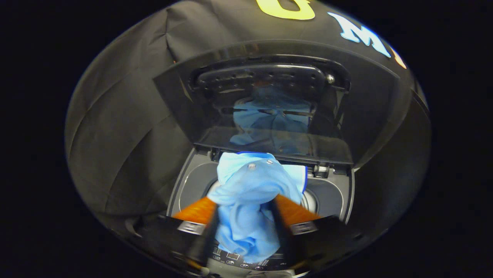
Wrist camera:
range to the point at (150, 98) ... 418 mm
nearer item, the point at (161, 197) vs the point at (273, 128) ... the point at (273, 128)
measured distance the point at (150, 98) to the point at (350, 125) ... 709 mm
